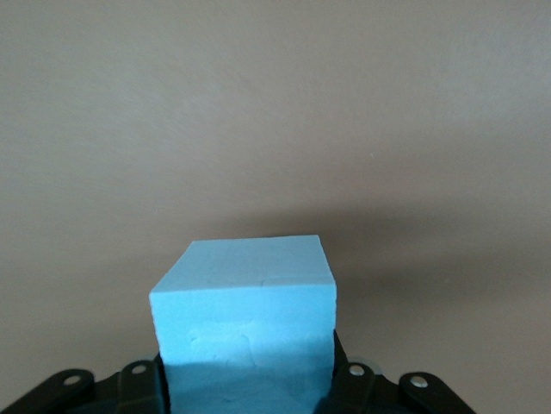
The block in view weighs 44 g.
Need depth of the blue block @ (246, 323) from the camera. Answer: ~12 cm.
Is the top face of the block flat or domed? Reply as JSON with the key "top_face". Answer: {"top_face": "flat"}
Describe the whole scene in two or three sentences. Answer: A light blue block sits between the black fingers of a gripper at the bottom of the view. Behind it is a plain greyish-beige surface with a soft shadow on it. Nothing else is in view.
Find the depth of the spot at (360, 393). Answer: ~10 cm.
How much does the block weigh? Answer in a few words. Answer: 44 g
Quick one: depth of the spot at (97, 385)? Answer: ~11 cm.
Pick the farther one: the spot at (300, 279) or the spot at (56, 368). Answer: The spot at (56, 368).
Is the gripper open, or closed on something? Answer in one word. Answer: Closed
